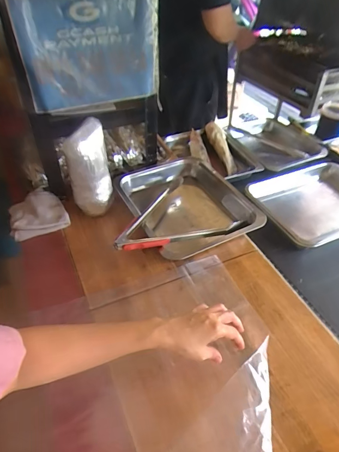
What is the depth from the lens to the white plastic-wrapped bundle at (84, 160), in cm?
78.1
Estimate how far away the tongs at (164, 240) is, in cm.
78.8
